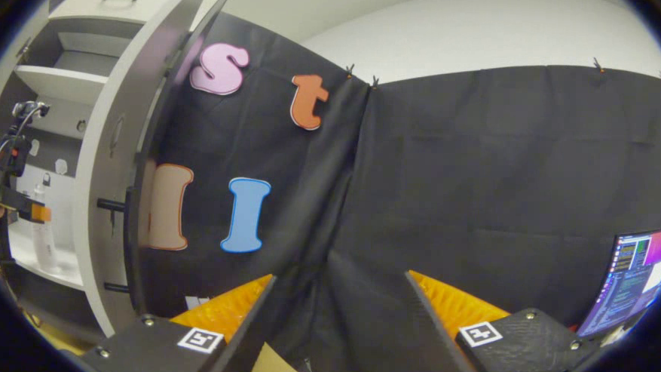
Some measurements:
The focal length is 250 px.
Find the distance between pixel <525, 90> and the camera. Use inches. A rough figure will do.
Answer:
21 in
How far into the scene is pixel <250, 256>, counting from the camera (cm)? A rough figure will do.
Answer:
82 cm
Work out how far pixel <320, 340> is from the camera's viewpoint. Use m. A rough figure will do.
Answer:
0.97 m
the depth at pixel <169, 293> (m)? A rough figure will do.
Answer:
0.61 m
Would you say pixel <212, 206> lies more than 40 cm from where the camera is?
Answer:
yes
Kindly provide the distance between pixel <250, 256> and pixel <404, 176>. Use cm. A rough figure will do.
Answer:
64 cm
